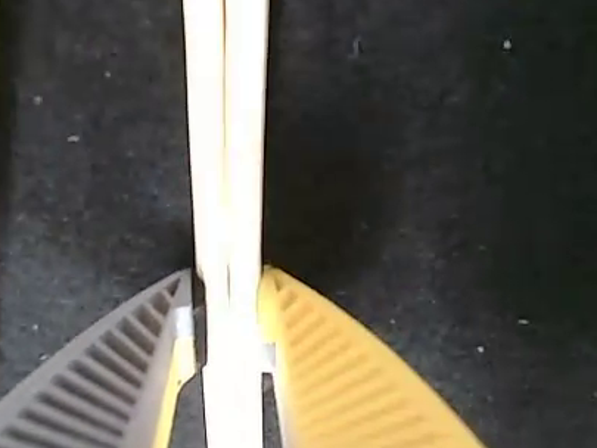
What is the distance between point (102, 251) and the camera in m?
0.128

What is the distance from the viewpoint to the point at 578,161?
0.124 metres

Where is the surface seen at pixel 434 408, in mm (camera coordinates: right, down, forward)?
(18, 25, 95)

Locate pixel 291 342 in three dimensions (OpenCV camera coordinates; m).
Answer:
(-0.001, 0.019, 0.109)

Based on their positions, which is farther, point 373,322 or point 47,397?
point 373,322

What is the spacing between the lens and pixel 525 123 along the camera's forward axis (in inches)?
4.66

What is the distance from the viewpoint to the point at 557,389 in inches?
6.18

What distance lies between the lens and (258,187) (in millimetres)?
121

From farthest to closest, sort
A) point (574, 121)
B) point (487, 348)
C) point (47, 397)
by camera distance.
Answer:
point (487, 348), point (574, 121), point (47, 397)

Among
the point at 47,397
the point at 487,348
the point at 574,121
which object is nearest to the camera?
the point at 47,397

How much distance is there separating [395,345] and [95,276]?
2.53 inches

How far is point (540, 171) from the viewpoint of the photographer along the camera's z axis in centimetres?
12.4

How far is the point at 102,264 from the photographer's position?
13.0 cm

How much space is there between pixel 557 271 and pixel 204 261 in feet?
0.228

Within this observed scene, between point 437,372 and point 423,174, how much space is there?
0.051 meters

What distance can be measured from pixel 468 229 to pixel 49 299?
0.274 ft

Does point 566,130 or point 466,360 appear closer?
point 566,130

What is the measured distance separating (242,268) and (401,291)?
0.106 ft

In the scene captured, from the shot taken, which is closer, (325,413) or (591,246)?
(325,413)

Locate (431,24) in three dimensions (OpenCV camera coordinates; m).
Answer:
(0.021, -0.032, 0.107)

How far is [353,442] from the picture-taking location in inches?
3.55

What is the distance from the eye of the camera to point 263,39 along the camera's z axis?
106mm
